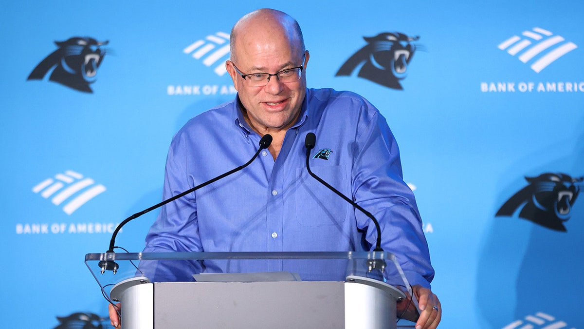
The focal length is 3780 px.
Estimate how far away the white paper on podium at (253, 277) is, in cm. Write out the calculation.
Opposite edges: (193, 278), (299, 276)
Actual size ≈ 18.7 cm
Size in pixels = √((299 − 193)² + (278 − 276)²) = 106 px
Depth = focal length × actual size / size in pixels = 3780 × 18.7 / 106 = 666.8 cm
